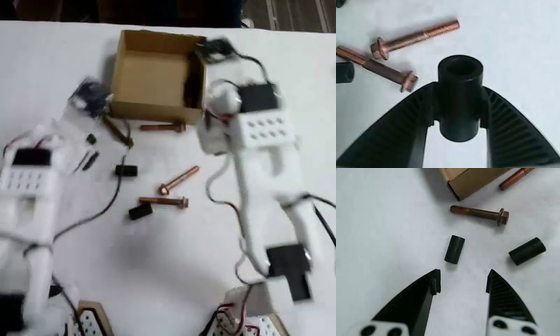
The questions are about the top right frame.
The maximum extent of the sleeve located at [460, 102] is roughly 4 cm.
